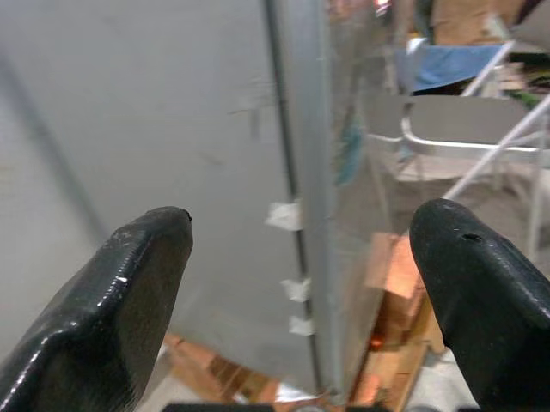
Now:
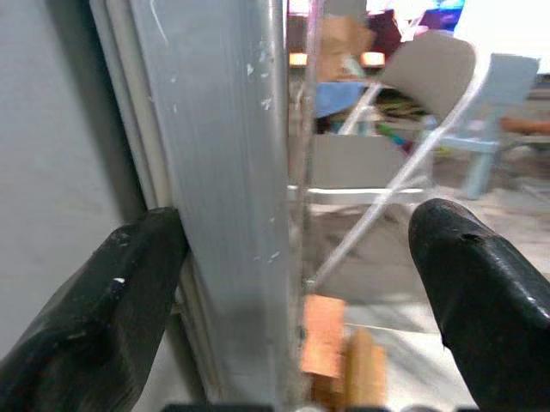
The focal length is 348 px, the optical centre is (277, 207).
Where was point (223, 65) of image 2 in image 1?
out of view
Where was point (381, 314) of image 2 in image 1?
hidden
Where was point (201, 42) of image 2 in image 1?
out of view
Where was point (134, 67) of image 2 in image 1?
out of view
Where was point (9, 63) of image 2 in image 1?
out of view
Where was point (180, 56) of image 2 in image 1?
out of view
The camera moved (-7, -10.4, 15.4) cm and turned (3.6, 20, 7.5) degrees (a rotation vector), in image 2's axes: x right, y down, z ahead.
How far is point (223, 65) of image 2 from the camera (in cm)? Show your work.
Same point in image 1: out of view, so can't triangulate
Depth ≈ 7.2 cm
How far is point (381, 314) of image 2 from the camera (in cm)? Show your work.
Same point in image 1: hidden, so can't triangulate
Depth ≈ 100.9 cm
